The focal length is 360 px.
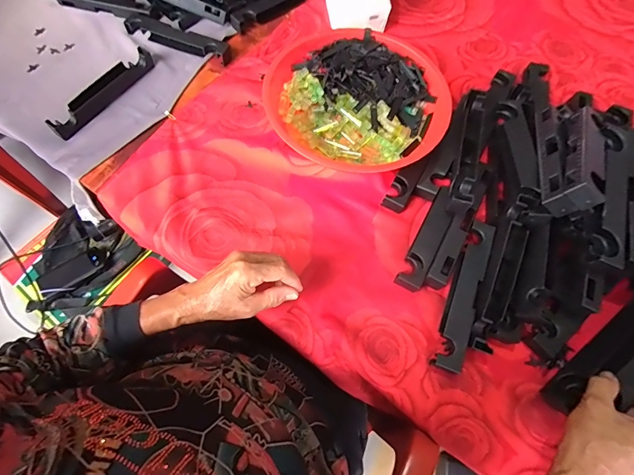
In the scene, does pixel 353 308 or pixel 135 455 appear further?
pixel 353 308

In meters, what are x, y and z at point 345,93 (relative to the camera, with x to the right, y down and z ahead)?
(0.039, -0.214, 0.537)

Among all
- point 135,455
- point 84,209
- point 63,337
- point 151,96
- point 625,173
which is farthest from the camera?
point 84,209

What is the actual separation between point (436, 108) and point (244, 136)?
0.28 m

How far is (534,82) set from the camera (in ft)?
1.99

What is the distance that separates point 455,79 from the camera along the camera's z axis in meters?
0.62

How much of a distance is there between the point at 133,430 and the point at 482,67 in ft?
2.33

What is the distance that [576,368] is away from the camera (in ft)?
1.40

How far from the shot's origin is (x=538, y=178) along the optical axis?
0.47 m

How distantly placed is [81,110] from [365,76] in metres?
0.44

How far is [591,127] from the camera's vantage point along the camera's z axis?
500 mm

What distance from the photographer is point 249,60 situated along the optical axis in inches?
24.03

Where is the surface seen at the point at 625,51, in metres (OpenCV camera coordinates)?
(0.546, -0.333, 0.700)

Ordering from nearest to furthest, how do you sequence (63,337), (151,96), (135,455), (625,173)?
(135,455)
(63,337)
(625,173)
(151,96)

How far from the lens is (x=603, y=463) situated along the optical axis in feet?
1.18

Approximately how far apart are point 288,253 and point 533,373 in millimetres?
335

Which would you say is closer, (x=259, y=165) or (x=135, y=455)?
(x=135, y=455)

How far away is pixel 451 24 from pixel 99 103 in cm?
63.7

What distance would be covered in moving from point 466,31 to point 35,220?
139.1 cm

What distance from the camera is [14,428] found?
224mm

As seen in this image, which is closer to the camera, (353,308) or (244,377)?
(244,377)

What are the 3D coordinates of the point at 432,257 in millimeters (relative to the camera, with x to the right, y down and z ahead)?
(144, 25, 473)

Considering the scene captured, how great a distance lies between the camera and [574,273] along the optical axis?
0.48 metres
